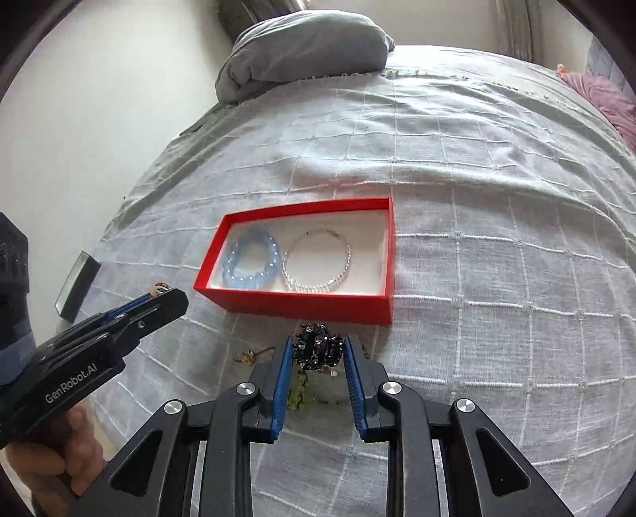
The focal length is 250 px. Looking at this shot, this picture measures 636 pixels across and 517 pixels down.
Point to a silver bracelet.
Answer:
(318, 262)

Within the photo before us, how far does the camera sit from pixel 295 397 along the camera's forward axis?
0.188 metres

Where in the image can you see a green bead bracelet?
(298, 393)

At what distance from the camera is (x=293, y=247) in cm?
22.1

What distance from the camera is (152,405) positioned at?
229 mm

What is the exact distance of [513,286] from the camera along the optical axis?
0.577 ft

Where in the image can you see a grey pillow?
(306, 48)

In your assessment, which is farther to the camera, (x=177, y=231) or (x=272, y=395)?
(x=177, y=231)

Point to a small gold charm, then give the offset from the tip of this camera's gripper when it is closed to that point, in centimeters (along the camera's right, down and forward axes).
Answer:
(245, 356), offset (-7.5, 3.9, 9.9)

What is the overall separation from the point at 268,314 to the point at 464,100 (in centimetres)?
56.4

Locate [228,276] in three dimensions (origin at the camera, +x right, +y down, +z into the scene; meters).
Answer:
(-0.089, -0.003, 0.229)

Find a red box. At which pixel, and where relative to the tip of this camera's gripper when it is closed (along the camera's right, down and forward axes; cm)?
(391,246), offset (5.3, -6.2, 4.9)

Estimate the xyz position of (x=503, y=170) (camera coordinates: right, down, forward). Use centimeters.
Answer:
(24.3, -14.4, 23.1)

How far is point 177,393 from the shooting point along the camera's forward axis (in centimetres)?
22.8

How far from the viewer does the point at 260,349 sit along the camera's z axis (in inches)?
8.91

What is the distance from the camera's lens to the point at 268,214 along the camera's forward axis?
240 mm

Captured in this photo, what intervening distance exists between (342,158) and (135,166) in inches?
54.79

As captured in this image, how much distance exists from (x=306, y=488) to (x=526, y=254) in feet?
0.984

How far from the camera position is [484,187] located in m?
0.218

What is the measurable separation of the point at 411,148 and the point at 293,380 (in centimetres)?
33.2

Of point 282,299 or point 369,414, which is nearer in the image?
point 369,414

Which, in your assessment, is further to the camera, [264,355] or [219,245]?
[219,245]

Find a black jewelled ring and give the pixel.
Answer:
[318, 350]
